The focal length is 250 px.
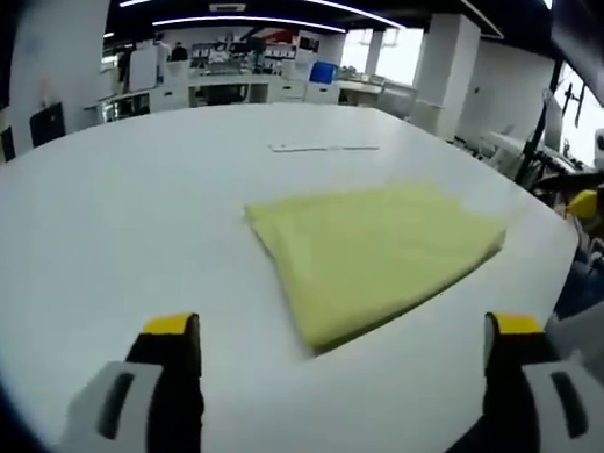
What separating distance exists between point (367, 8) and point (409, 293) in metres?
6.327

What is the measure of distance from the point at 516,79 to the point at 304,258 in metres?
5.505

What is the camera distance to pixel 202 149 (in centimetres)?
52.8

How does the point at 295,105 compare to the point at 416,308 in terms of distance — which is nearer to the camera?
the point at 416,308

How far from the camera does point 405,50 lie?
439.7cm

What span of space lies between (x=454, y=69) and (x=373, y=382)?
15.522 ft

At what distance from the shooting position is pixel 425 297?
0.239 m

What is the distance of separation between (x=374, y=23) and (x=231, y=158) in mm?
7216

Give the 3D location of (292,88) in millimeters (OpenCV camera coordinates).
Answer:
(-142, -1381, 2216)

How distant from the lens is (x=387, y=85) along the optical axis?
2461mm

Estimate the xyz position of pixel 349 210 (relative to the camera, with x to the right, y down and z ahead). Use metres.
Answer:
(0.069, -0.023, 0.359)

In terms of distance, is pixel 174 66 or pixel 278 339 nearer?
pixel 278 339

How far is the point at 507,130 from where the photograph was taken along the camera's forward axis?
7.378ft

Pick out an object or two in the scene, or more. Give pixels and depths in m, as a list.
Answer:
- folded yellow garment (373, 257): 0.286 m
- white worktop (131, 220): 0.305 m

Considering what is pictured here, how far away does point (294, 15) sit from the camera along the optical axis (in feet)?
16.401

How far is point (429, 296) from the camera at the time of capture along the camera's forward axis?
9.48 inches

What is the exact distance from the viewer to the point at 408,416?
13.9 cm

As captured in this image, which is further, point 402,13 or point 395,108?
point 402,13
